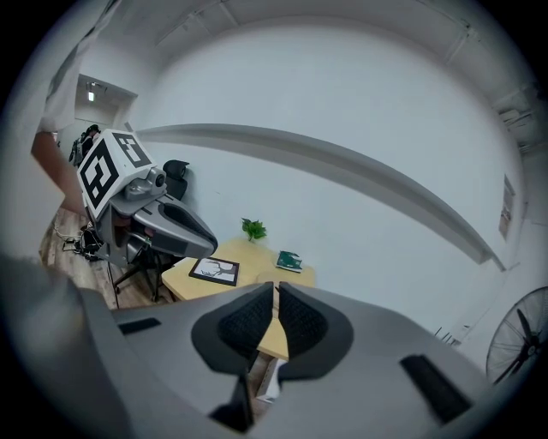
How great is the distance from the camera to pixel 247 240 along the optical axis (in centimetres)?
98.6

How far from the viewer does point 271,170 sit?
2.879 feet

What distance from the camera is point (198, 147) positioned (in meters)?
1.050

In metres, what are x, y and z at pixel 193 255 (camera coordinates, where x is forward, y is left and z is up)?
(0.119, 0.087, -0.039)

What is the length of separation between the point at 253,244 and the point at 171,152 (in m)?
1.469

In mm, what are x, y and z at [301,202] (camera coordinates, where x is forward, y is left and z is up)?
(844, -171, 110)

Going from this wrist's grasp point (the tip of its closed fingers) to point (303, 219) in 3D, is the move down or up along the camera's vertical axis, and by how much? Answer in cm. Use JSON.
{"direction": "up", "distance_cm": 4.8}

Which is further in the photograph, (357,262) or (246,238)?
(246,238)

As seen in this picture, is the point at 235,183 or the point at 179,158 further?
the point at 179,158

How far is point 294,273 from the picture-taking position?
2.474 feet

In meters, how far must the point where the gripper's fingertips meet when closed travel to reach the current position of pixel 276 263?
0.661

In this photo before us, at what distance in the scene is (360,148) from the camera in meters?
0.561

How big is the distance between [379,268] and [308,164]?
0.883 meters

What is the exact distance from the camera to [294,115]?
630mm

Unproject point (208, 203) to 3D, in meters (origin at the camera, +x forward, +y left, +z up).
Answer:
(1.069, 0.603, 0.139)

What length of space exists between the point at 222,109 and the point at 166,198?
1.023 m

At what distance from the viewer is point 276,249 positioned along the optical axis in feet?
3.060

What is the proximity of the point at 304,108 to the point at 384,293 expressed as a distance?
4.563 ft

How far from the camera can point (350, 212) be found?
0.763 metres

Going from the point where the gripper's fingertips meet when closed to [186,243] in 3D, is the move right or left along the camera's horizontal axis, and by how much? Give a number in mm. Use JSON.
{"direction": "left", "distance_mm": 83}

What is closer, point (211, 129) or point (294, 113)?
point (294, 113)

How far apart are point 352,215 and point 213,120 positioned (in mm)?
1210

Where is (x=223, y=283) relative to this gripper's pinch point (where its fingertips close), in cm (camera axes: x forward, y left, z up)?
(39.6, 21.9, -22.4)

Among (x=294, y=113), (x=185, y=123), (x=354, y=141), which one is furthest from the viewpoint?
(x=185, y=123)

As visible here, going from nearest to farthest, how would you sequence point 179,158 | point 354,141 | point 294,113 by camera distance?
point 354,141
point 294,113
point 179,158

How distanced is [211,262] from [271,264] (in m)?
0.346

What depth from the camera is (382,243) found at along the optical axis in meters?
0.718
